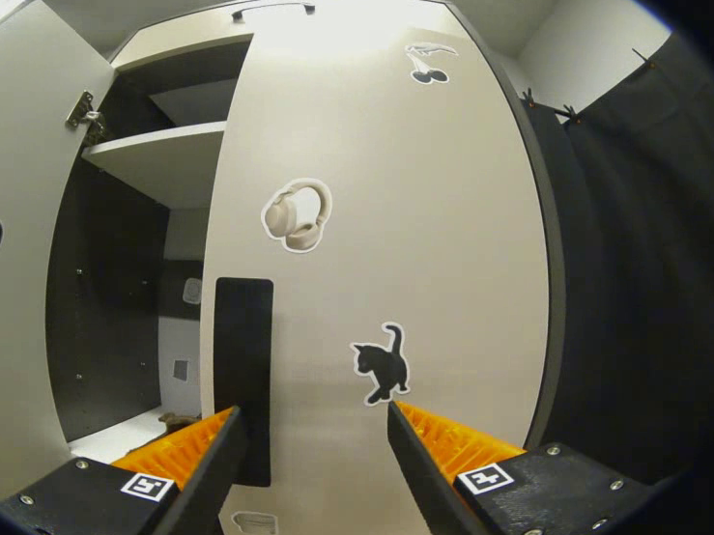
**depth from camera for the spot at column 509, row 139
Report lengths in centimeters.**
22.8 cm

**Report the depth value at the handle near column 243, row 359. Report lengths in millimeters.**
149 mm

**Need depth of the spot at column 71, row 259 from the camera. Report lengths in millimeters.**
251 mm

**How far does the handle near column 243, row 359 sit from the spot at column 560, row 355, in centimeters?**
23.5 cm

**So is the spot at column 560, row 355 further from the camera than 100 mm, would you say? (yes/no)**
Yes

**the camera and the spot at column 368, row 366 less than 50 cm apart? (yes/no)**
Yes

